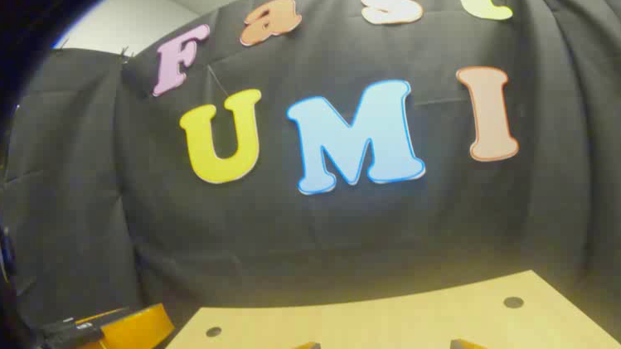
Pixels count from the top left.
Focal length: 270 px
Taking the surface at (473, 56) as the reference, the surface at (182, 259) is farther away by 10.8 inches.
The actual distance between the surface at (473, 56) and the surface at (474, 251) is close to 27.2 inches.
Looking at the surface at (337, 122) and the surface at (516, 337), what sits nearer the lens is the surface at (516, 337).
